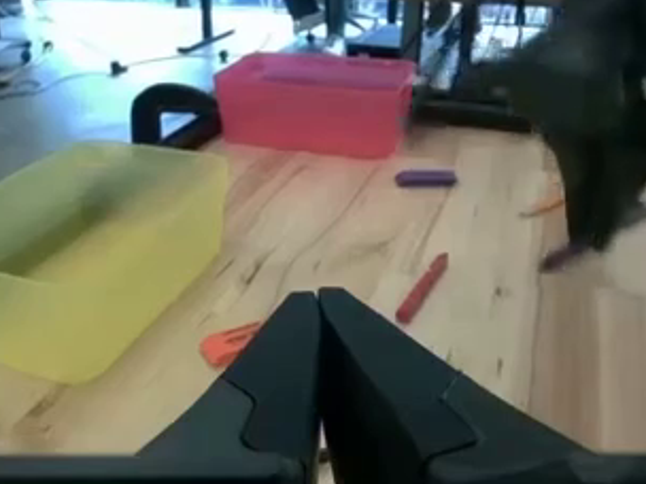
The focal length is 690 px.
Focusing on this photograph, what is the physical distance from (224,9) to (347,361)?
14.300 ft

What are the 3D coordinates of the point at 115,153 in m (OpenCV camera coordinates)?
(-0.150, -0.064, 0.483)

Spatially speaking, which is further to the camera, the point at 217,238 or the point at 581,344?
the point at 217,238

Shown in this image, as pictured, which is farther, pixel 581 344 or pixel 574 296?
pixel 574 296

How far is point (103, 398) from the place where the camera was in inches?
13.55

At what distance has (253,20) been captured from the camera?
413.5 centimetres

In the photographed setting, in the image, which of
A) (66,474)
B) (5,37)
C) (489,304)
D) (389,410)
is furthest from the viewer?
(5,37)

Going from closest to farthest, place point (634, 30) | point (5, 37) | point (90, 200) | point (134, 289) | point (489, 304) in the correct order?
point (634, 30), point (134, 289), point (489, 304), point (90, 200), point (5, 37)

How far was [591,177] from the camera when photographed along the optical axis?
14.89 inches

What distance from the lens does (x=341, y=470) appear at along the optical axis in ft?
0.293

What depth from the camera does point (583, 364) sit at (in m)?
0.389

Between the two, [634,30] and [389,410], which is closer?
[389,410]

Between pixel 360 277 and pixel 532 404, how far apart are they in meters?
0.143

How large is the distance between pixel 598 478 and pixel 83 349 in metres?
0.334

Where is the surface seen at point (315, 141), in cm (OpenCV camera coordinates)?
(-0.9, -9.7, 65.9)

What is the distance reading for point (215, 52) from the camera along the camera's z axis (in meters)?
3.948

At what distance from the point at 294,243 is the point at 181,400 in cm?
18.2

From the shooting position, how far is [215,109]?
688 mm

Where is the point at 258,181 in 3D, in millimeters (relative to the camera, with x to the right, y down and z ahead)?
(-58, -53, 600)

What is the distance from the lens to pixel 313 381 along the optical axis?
0.074 meters

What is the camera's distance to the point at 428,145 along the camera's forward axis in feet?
2.267

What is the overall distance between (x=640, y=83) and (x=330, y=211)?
269 millimetres

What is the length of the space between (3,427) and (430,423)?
0.312m
